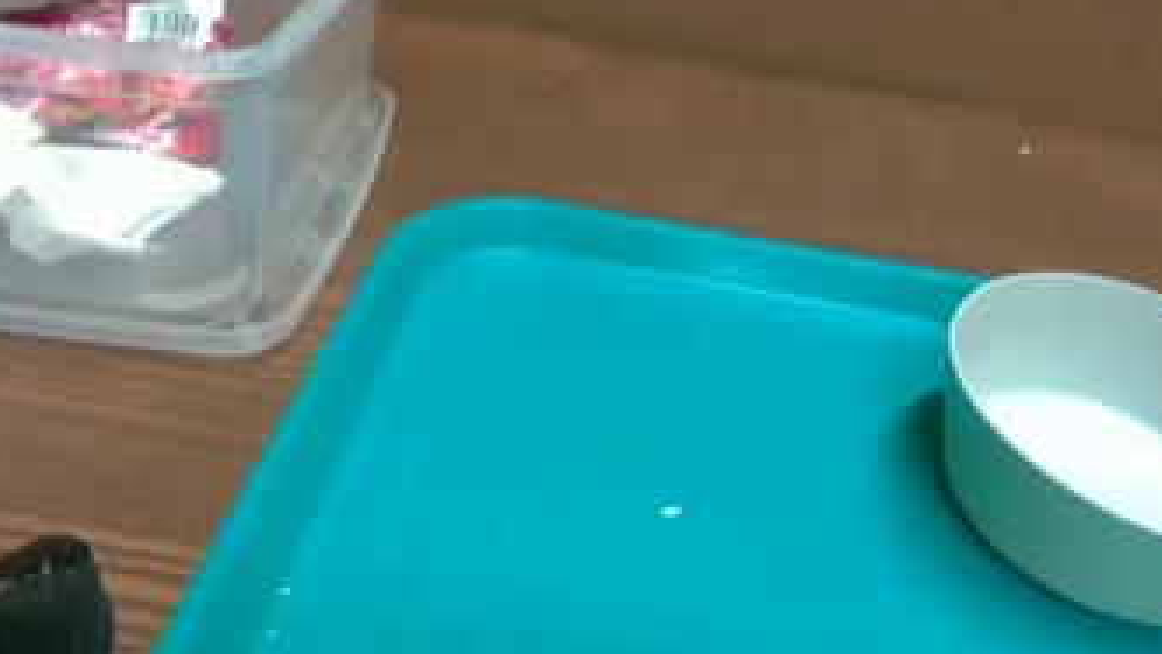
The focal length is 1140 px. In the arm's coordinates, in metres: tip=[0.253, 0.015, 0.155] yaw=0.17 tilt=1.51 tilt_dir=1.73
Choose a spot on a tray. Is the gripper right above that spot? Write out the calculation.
Tray: pixel (603, 592)
Going straight down, the gripper lands: below the picture
Gap right in the picture ≈ 0.012 m
Gap up in the picture ≈ 0.142 m
Picture right, in the arm's axes = (cos(yaw), sin(yaw)) = (cos(0.17), sin(0.17)) = (0.986, 0.169)
Picture up, in the arm's axes = (-sin(yaw), cos(yaw)) = (-0.169, 0.986)
Move = gap right × picture right + gap up × picture up = 0.012 × (0.986, 0.169) + 0.142 × (-0.169, 0.986) = (-0.012, 0.142) m
New position = tip + move = (0.253, 0.015) + (-0.012, 0.142) = (0.241, 0.157) m
Length of the move = √((-0.012)² + 0.142²) = 0.143 m
Lined up (within 0.02 m)? 0.143 ≥ 0.02, so no
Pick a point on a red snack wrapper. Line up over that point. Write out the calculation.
Red snack wrapper: pixel (99, 106)
Going straight down, the gripper lands: below the picture
Gap right in the picture ≈ -0.147 m
Gap up in the picture ≈ 0.223 m
Picture right, in the arm's axes = (cos(yaw), sin(yaw)) = (cos(0.17), sin(0.17)) = (0.986, 0.169)
Picture up, in the arm's axes = (-sin(yaw), cos(yaw)) = (-0.169, 0.986)
Move = gap right × picture right + gap up × picture up = -0.147 × (0.986, 0.169) + 0.223 × (-0.169, 0.986) = (-0.183, 0.195) m
New position = tip + move = (0.253, 0.015) + (-0.183, 0.195) = (0.070, 0.210) m
Length of the move = √((-0.183)² + 0.195²) = 0.267 m
Lined up before the move (within 0.02 m)? 0.267 ≥ 0.02, so no
